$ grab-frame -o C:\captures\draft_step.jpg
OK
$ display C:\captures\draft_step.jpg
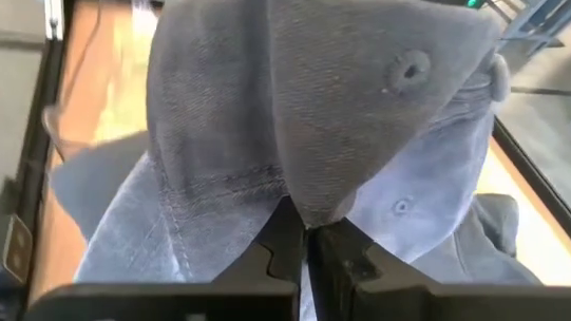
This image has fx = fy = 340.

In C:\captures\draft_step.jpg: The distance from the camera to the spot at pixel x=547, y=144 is 280 cm.
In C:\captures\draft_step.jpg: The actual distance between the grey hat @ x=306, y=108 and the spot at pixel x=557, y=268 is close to 59 cm.
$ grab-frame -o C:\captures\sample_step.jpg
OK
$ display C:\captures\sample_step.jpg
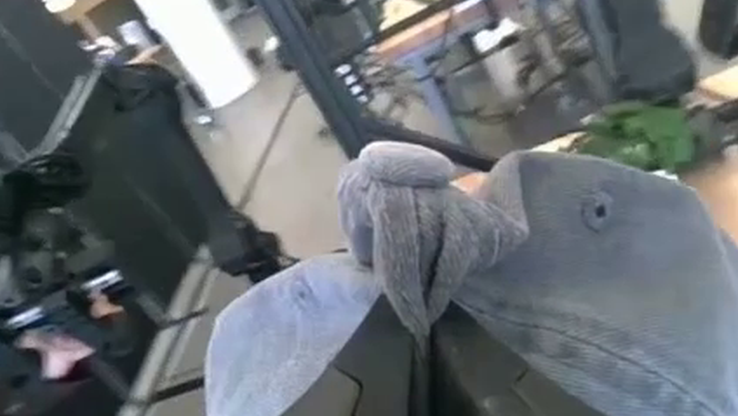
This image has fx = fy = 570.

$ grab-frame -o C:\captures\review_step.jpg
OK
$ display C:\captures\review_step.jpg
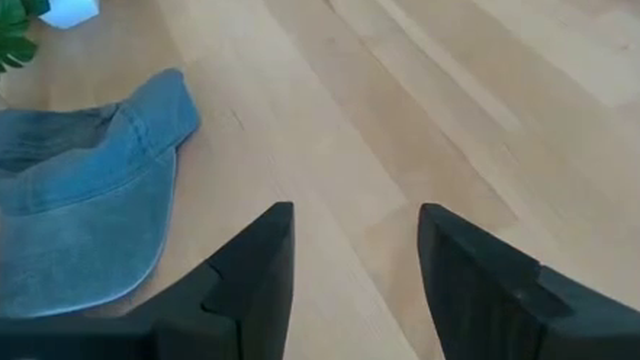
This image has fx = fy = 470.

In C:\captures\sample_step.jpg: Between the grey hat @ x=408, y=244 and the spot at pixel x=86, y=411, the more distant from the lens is the spot at pixel x=86, y=411.
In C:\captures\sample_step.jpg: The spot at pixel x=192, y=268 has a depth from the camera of 354 cm.
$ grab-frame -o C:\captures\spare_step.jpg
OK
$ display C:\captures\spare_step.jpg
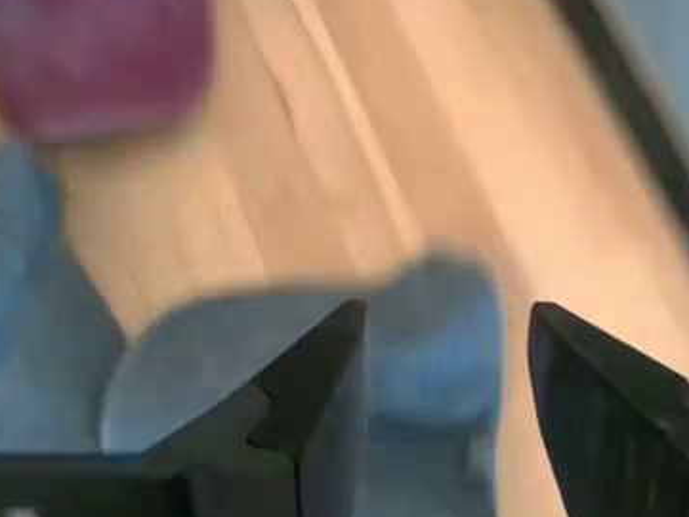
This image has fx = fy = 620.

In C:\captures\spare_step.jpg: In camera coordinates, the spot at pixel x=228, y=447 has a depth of 6 cm.
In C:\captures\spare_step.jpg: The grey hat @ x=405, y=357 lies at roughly 33 cm from the camera.
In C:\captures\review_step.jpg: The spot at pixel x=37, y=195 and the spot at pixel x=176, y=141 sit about 11 cm from each other.
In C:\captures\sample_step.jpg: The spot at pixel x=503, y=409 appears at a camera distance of 6 cm.
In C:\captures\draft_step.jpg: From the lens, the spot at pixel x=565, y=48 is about 432 cm away.
